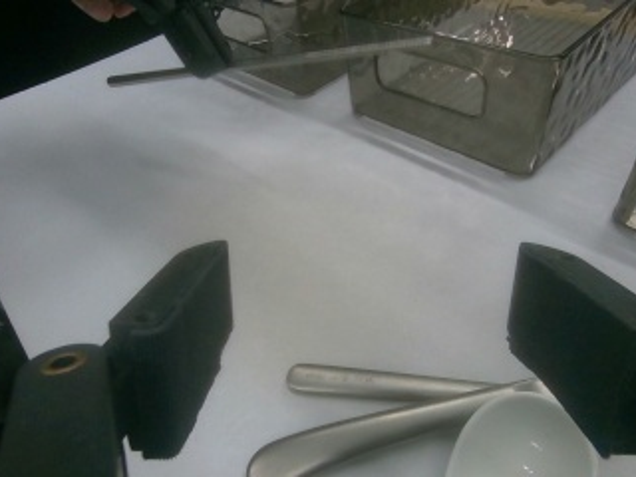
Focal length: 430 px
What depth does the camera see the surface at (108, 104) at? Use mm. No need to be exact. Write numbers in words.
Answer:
Four hundred seventeen millimetres
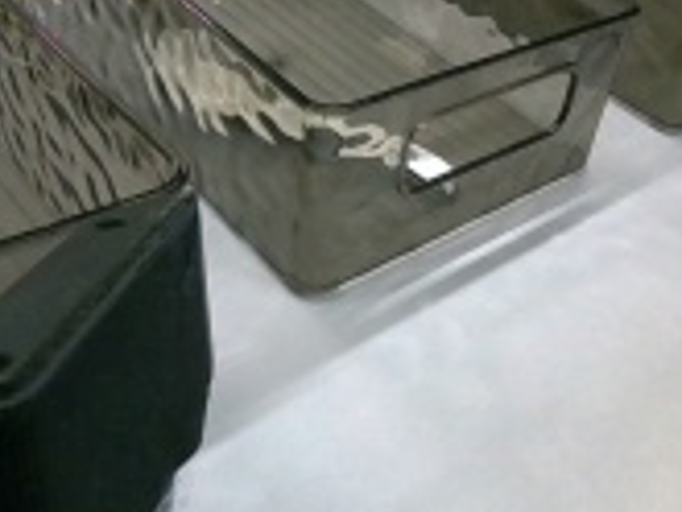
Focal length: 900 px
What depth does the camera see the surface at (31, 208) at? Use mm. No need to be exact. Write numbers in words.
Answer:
Three hundred twenty-six millimetres
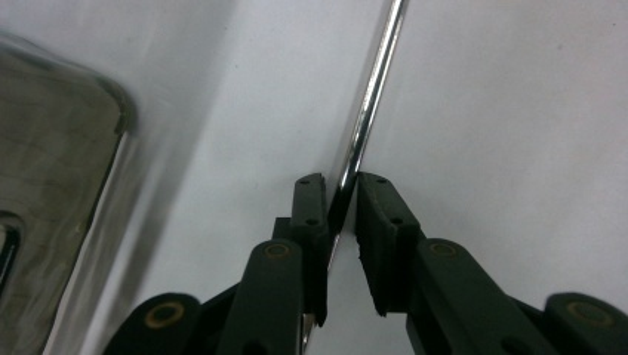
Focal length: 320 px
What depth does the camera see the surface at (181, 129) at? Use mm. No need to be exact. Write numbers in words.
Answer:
One hundred six millimetres
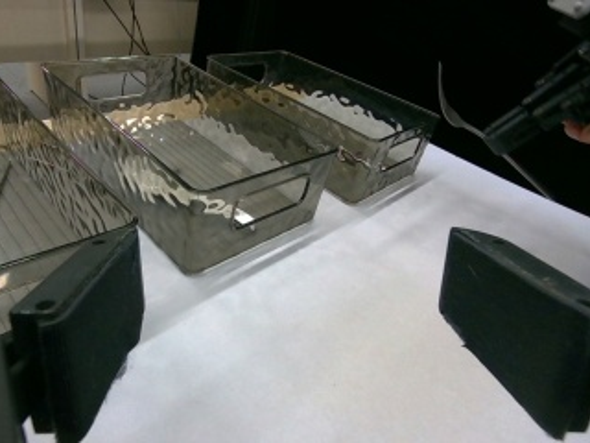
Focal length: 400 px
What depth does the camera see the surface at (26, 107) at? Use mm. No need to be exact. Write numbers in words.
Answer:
Two hundred ninety-three millimetres
